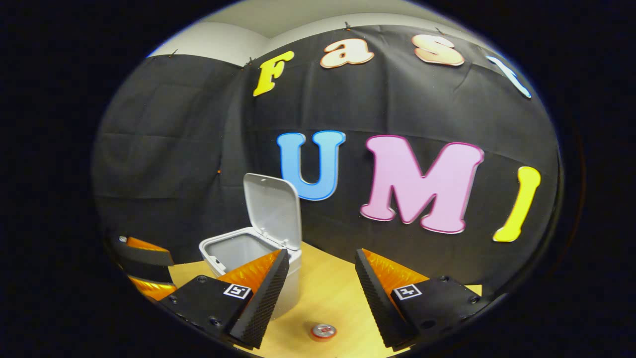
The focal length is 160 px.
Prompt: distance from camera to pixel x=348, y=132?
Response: 20.6 in

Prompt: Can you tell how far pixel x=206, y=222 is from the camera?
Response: 31.8 in

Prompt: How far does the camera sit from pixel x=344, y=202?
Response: 23.5 in

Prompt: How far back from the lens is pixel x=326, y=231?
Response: 27.1 in

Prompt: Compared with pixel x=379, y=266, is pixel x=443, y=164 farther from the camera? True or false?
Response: true

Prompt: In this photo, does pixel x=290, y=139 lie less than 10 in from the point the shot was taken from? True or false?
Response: false

